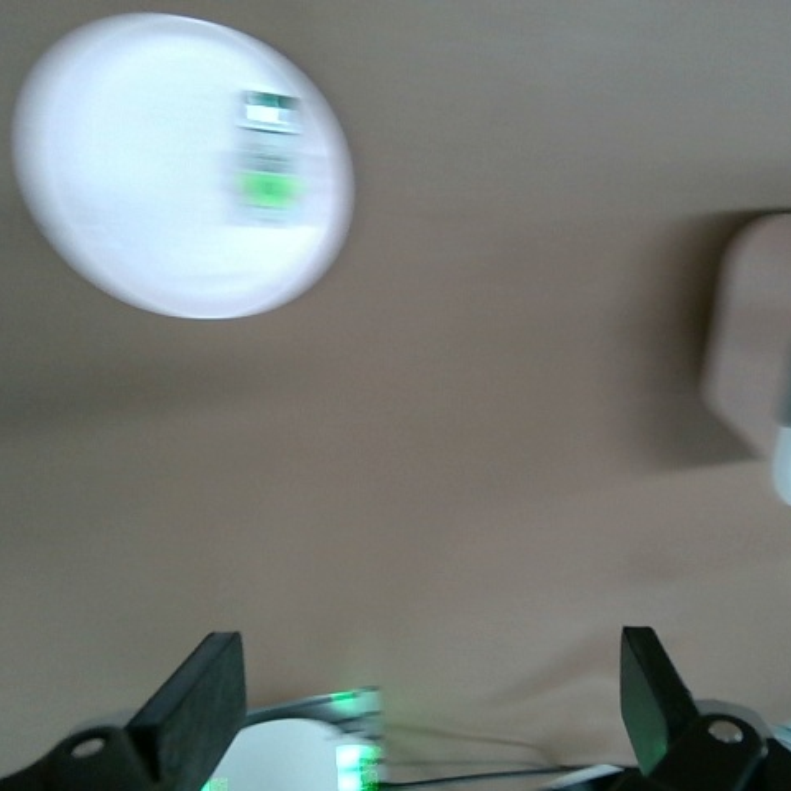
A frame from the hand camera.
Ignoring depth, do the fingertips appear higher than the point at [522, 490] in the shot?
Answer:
no
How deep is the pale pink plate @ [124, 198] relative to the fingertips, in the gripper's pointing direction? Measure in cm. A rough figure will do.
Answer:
27
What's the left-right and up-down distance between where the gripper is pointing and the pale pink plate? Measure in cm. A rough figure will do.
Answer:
22 left / 17 up
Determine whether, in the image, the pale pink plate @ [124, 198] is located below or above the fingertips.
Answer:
above
